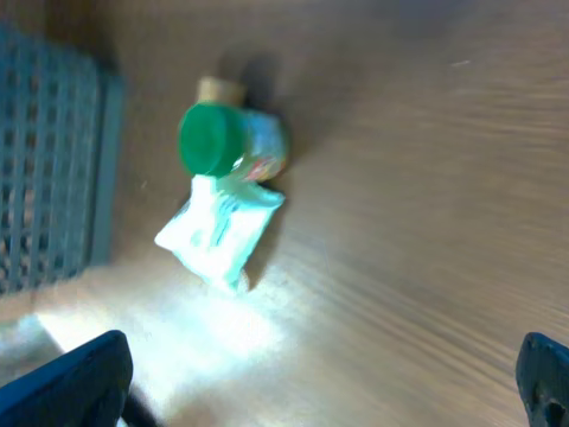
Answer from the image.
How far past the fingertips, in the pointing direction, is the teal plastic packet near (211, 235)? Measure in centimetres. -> 27.7 centimetres
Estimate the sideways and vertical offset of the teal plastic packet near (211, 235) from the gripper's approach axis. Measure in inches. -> left: 4.5 inches; down: 4.5 inches
